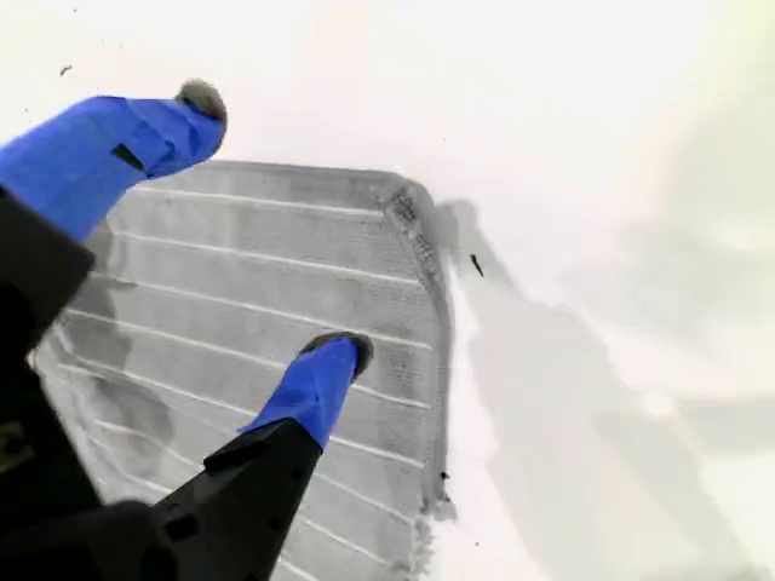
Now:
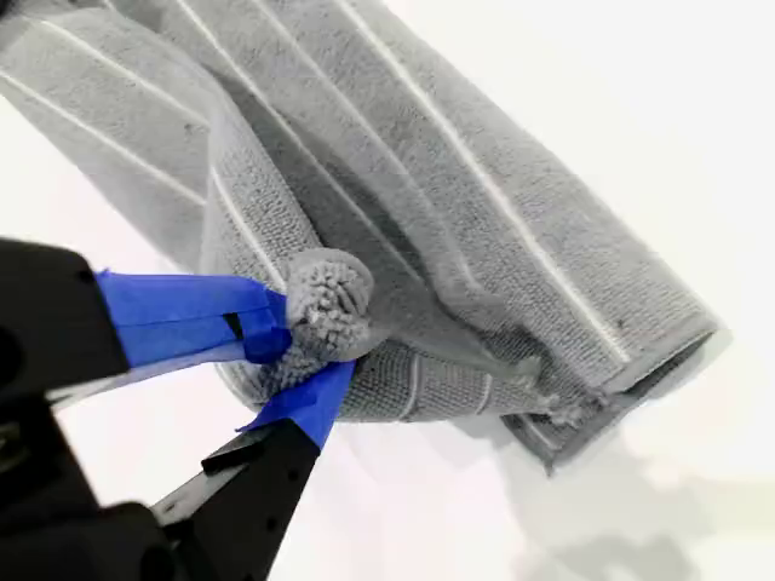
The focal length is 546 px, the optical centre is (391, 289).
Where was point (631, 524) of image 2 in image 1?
out of view
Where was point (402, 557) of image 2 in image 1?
out of view
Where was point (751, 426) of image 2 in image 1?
out of view
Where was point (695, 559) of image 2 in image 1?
out of view
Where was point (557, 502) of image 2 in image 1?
out of view
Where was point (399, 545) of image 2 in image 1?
out of view
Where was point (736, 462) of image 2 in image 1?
out of view
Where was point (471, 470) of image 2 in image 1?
out of view
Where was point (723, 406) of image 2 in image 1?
out of view
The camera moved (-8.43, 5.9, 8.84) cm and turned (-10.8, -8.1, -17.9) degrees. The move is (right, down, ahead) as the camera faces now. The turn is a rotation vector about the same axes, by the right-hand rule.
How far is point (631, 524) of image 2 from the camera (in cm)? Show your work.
Match in image 1: out of view, so can't triangulate
Estimated depth ≈ 18.3 cm
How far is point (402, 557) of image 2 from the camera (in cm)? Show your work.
Match in image 1: out of view, so can't triangulate
Estimated depth ≈ 24.3 cm
